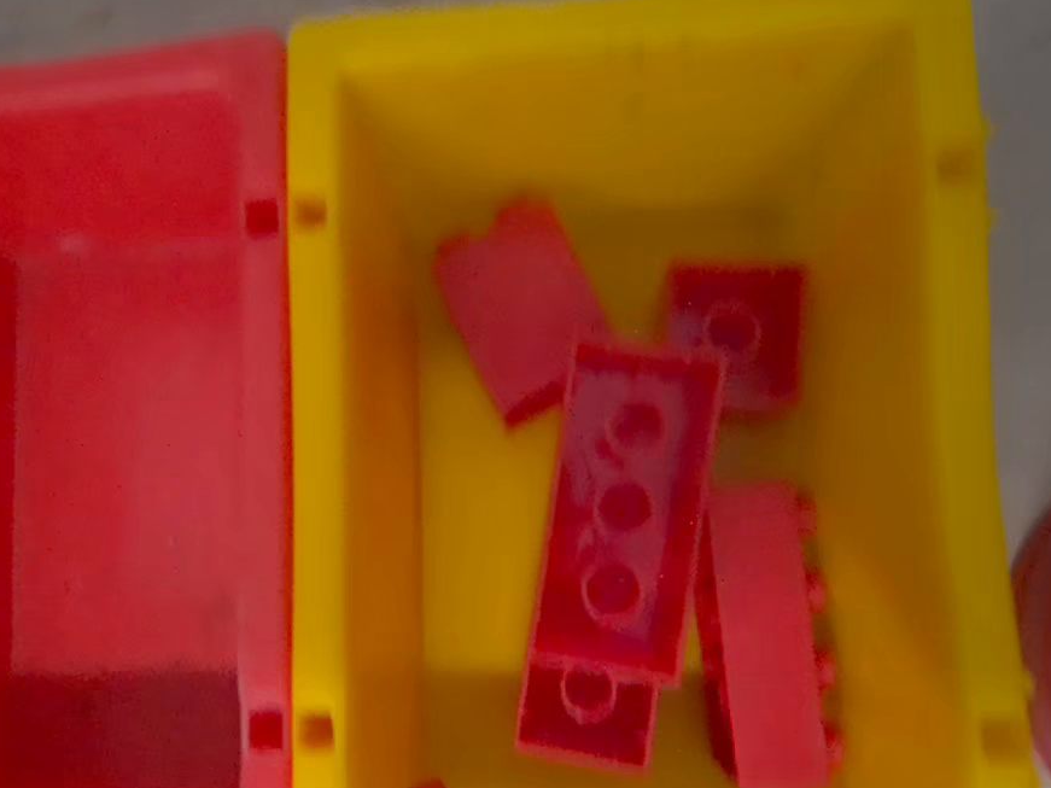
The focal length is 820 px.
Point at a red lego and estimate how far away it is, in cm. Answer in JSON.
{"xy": [518, 292], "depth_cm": 18.7}
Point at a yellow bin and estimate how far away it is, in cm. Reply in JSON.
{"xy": [728, 122], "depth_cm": 16.9}
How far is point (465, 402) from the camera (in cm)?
22.0
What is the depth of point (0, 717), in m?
0.230
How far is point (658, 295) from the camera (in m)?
0.212
